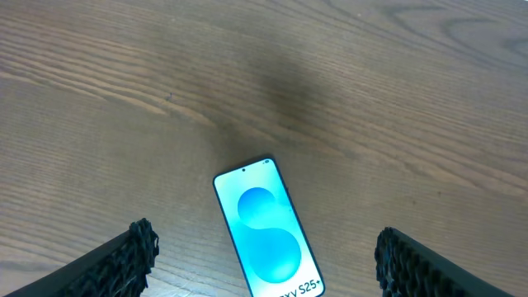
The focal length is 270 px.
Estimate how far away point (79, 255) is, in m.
0.27
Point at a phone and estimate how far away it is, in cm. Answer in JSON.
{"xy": [283, 275], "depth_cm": 27.7}
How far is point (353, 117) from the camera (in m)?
0.35
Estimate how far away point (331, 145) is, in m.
0.33
